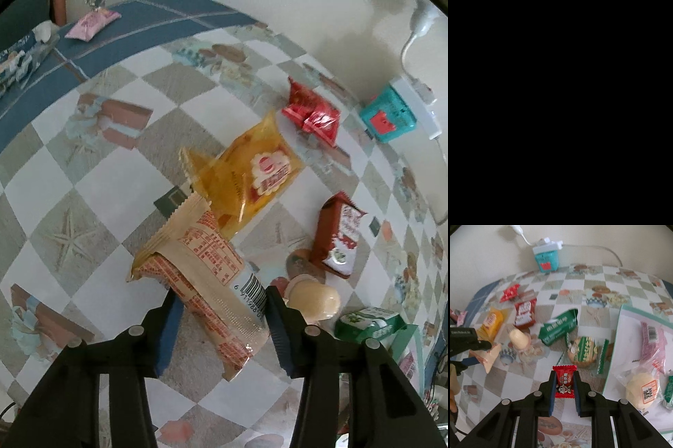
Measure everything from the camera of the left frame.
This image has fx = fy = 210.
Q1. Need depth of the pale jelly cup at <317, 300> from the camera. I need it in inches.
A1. 5.6 in

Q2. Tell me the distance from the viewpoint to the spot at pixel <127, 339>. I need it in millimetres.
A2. 68 mm

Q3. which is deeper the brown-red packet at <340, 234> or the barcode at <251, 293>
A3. The brown-red packet

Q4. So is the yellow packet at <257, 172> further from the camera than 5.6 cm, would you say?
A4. Yes

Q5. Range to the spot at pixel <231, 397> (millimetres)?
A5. 136 mm

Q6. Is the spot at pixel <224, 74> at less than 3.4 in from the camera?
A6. No

